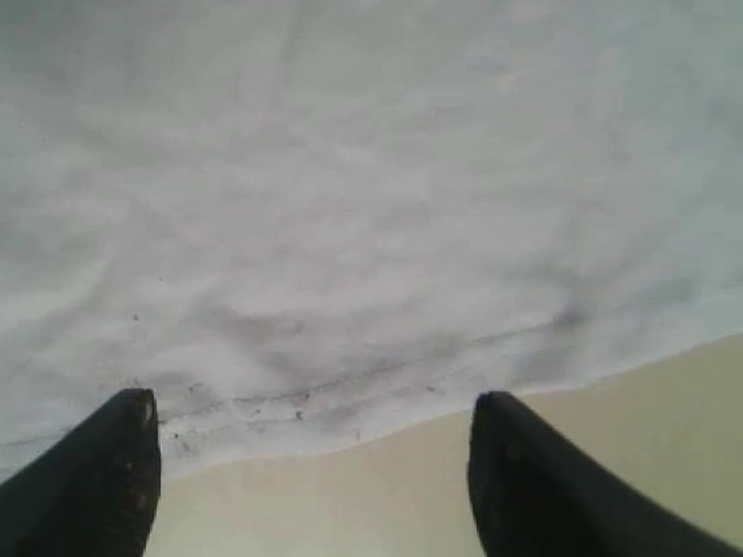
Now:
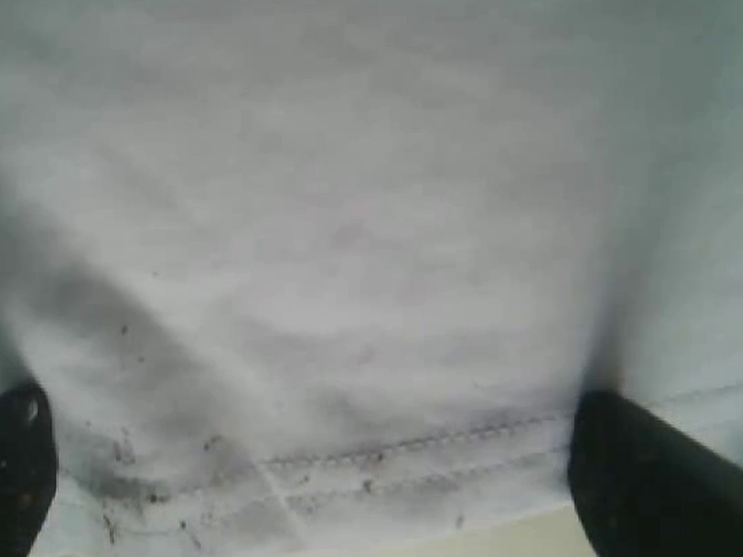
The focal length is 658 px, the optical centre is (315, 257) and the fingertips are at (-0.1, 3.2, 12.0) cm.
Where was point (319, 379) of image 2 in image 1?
[268, 345]
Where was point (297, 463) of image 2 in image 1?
[253, 401]
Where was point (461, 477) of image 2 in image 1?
[358, 405]
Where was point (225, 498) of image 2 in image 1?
[204, 422]
